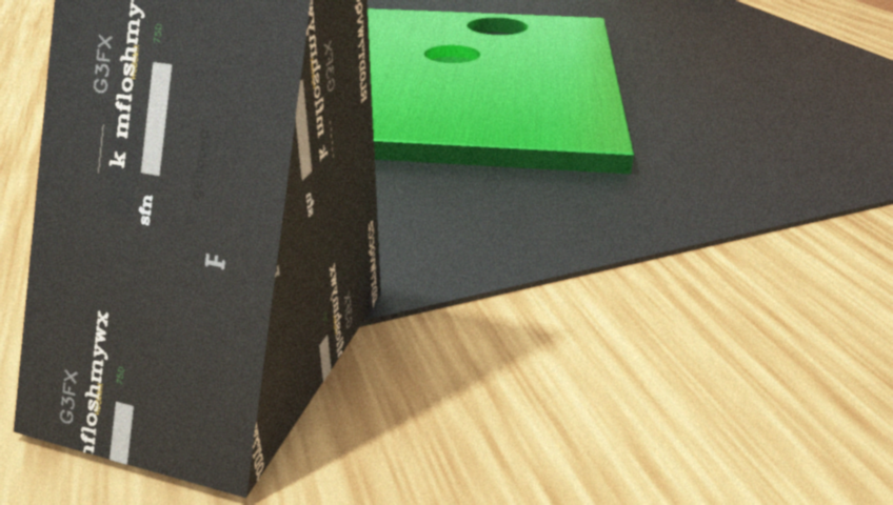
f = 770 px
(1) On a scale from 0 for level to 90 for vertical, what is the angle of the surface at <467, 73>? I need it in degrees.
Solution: 0
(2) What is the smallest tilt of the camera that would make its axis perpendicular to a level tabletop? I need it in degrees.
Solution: 57
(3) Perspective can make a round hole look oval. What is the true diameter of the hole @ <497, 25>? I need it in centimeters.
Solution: 3
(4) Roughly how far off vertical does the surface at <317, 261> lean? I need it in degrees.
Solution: 0
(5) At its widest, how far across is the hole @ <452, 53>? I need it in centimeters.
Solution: 3
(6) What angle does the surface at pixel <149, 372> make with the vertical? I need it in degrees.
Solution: 28
